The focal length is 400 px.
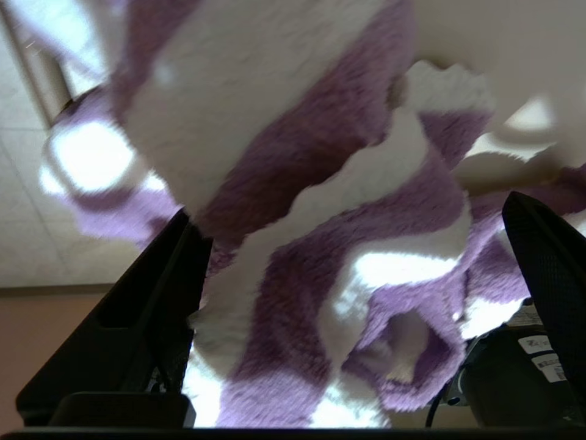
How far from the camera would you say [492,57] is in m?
0.12

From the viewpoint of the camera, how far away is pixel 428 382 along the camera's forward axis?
13.5cm

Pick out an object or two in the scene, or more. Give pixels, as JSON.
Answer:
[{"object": "bunched purple-and-white striped towel", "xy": [311, 201]}]

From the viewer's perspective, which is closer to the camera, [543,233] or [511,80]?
[543,233]

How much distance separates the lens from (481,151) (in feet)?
0.49

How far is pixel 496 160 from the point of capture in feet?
0.50

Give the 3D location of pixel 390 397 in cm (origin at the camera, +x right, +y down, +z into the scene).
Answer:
(3.5, 6.3, 13.6)

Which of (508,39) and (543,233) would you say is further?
(508,39)

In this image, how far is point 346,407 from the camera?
0.350 feet

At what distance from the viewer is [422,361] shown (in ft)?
0.46

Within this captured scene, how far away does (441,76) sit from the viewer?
0.386ft

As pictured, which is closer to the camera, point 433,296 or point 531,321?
point 433,296

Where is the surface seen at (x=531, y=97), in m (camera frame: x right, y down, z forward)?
(0.087, -0.045, 0.137)

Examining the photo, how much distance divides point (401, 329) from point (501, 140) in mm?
83

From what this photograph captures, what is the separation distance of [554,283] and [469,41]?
77mm

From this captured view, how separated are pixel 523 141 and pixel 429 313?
78 mm

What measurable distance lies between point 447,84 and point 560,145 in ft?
0.24

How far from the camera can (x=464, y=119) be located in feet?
0.40
